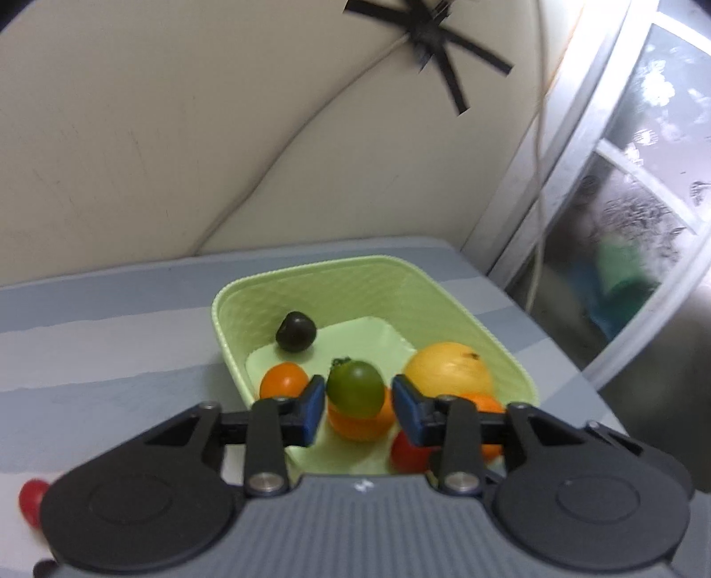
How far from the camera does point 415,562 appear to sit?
4.1 cm

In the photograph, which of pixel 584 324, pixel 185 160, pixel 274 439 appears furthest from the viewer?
pixel 584 324

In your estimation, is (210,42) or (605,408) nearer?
(210,42)

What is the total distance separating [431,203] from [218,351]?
32.4 cm

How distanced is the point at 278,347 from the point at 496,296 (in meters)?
0.282

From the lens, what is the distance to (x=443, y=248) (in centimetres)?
44.4

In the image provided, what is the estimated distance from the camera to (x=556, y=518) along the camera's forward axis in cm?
4.4

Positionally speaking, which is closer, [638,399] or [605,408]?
[605,408]

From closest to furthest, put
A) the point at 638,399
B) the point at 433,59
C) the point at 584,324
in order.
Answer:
the point at 433,59 < the point at 638,399 < the point at 584,324

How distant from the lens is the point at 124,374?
170mm

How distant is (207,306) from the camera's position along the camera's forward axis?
0.793 ft

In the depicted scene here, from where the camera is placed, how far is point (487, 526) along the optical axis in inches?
1.87

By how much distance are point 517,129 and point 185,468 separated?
508mm

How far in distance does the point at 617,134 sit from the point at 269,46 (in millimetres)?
459

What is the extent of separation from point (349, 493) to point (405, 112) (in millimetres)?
332

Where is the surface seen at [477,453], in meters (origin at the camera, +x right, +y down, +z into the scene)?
(0.026, 0.035, 0.069)

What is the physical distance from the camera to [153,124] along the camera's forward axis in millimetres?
180

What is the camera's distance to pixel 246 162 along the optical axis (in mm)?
250

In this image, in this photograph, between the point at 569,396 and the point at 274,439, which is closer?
the point at 274,439

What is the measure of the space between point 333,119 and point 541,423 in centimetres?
28.2

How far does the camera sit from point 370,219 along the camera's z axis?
382 millimetres

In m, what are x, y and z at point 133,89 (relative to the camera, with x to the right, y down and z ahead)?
(-0.162, -0.152, 0.151)

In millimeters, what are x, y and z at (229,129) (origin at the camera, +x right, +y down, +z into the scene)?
(-107, -140, 219)
